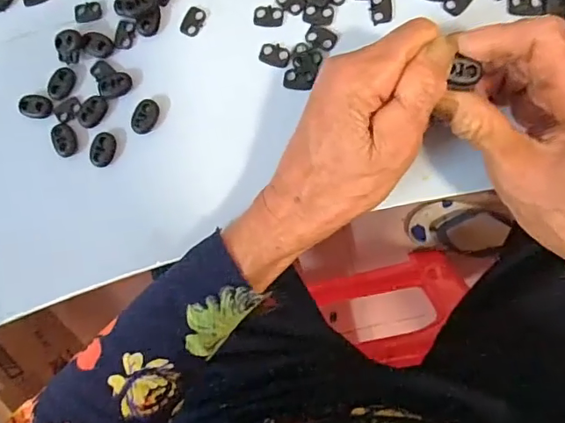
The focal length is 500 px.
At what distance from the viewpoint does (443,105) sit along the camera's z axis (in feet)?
0.811

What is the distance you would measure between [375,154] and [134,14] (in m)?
0.181

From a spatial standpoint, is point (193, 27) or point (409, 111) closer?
point (409, 111)

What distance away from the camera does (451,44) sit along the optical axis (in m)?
0.241

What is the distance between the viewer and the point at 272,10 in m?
0.306

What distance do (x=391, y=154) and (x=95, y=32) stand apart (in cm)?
20.5

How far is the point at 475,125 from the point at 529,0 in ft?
0.338

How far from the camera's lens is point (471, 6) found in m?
0.295

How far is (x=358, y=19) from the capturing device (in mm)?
301

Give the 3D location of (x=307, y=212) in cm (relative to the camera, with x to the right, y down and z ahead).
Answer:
(1.1, 0.0, 24.7)

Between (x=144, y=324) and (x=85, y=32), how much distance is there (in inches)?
7.32

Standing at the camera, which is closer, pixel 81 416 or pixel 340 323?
pixel 81 416

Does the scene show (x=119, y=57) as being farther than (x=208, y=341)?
Yes

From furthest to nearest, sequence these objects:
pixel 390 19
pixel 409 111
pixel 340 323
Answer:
pixel 340 323, pixel 390 19, pixel 409 111

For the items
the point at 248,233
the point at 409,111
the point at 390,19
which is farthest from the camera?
the point at 390,19

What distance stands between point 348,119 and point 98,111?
0.168 m

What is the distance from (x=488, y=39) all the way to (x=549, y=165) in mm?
64

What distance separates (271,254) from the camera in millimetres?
260

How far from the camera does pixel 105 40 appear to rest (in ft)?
1.015

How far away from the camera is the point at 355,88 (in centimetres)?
23.2

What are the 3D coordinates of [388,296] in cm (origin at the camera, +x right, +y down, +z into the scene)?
(20.0, 16.0, 98.8)

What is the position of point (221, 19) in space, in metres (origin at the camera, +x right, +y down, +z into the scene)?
(-0.039, -0.121, 0.308)

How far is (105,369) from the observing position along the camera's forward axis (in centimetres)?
27.5
